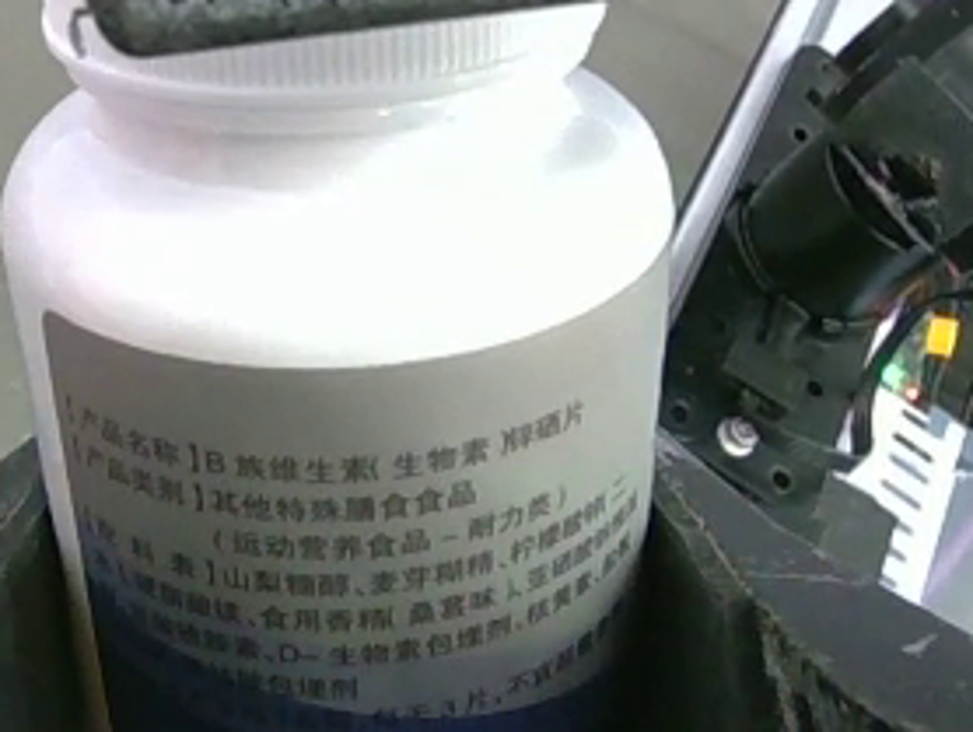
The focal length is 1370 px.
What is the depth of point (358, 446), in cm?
8.7
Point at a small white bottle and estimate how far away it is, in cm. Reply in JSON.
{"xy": [337, 278], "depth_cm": 8.4}
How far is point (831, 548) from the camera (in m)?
0.45
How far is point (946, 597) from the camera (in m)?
0.46
